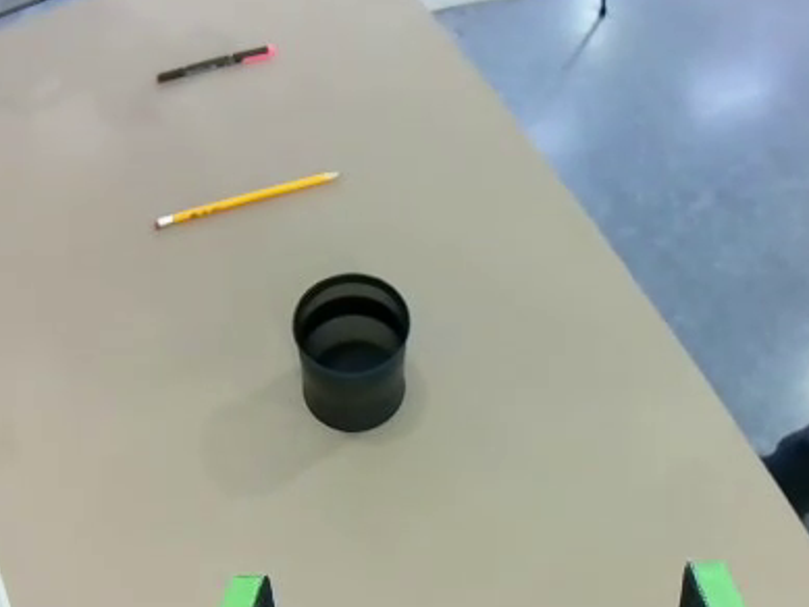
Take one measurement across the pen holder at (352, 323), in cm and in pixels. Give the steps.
Real size ≈ 12.0 cm
Opposite edges: (351, 275), (351, 431)
Apparent size = 431 − 275 = 156 px
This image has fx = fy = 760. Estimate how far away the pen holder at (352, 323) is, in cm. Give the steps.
Distance from the camera = focal length × real size ÷ apparent size = 760 × 12.0 ÷ 156 = 58.5 cm
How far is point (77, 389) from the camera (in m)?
0.58
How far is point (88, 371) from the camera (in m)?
0.58
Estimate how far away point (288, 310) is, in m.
0.63
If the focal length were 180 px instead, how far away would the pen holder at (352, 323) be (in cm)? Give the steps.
Distance from the camera = focal length × real size ÷ apparent size = 180 × 12.0 ÷ 156 = 13.8 cm
